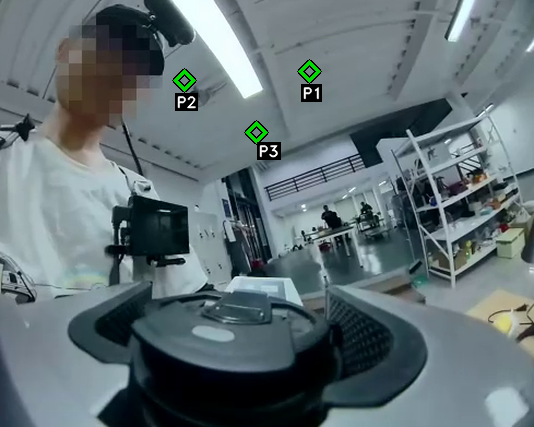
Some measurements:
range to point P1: 146 cm
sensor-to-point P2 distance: 113 cm
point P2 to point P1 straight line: 132 cm
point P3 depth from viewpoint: 231 cm
